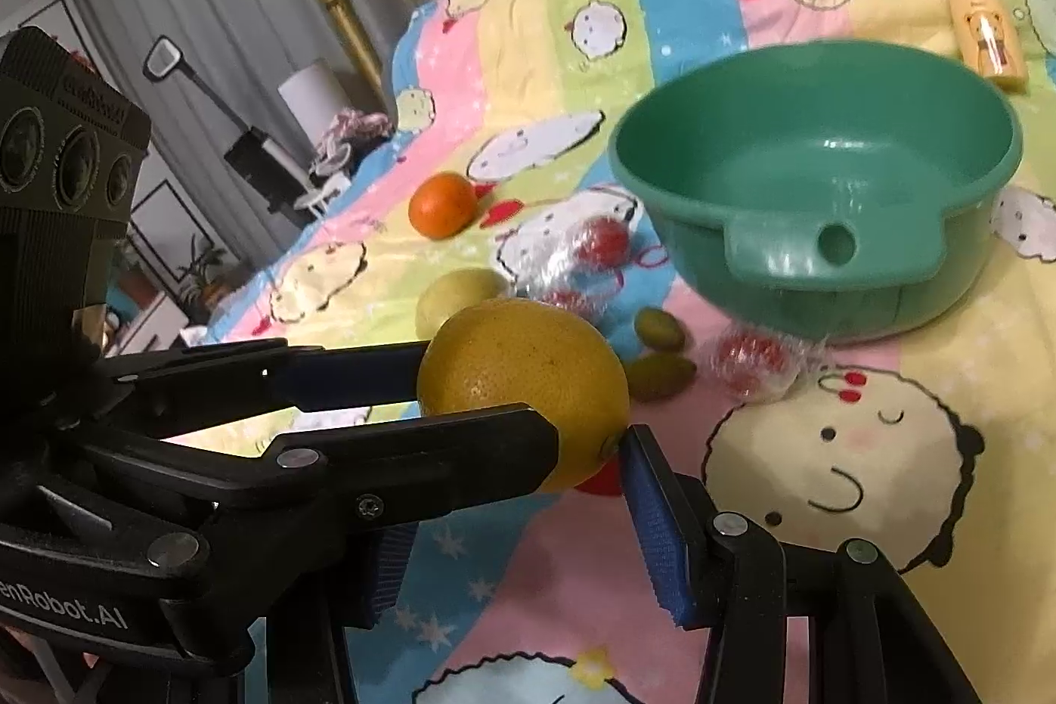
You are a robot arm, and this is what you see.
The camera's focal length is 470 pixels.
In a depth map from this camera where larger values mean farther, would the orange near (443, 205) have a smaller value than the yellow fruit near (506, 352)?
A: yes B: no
B: no
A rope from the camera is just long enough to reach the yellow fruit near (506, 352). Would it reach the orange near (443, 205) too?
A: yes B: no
B: no
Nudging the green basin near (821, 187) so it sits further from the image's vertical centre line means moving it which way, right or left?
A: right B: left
A: right
